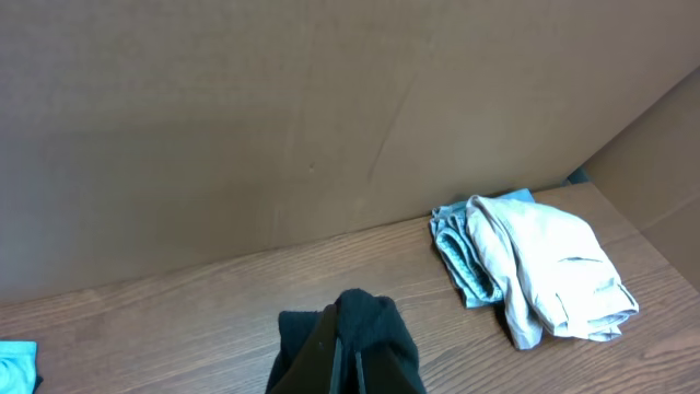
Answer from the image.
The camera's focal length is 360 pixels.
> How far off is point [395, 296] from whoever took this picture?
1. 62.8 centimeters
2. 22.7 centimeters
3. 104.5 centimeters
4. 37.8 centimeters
1.
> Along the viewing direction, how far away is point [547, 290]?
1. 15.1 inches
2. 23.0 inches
2.
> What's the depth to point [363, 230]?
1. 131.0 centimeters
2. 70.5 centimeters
2.
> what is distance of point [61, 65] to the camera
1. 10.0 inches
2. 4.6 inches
1.
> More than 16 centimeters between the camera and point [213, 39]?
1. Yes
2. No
1.
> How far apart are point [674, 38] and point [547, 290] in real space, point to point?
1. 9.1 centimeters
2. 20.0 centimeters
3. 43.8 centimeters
3.
